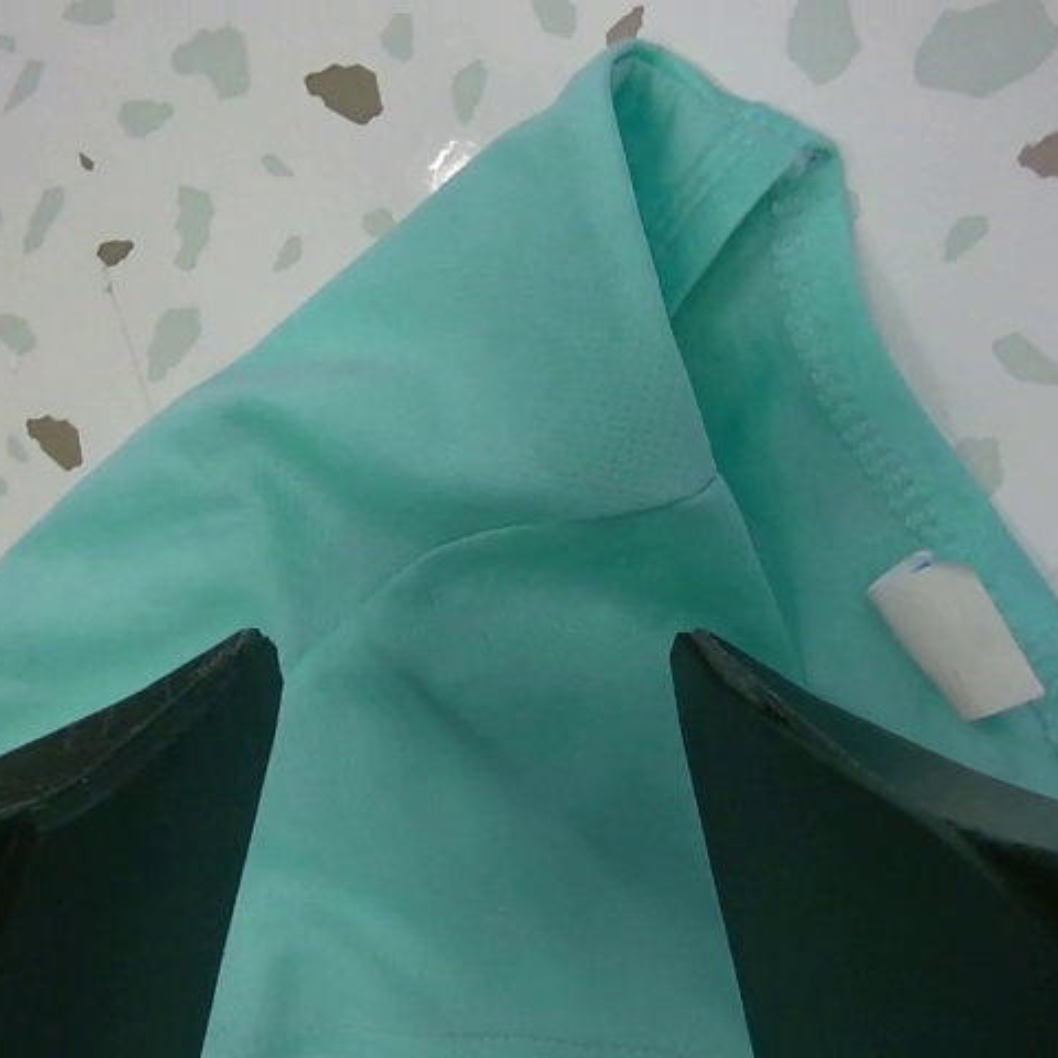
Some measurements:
How long do you think the small white label at (935,605) is?
=> 0.030 m
Estimate the small white label at (935,605)'s real width, not how big it looks in the image.
=> 0.016 m
how far away is the small white label at (935,605) from the cloth at (598,417)
=> 0.067 m
Depth estimate for the cloth at (598,417), please.
=> 0.150 m
Depth to the small white label at (935,605), please.
=> 0.149 m
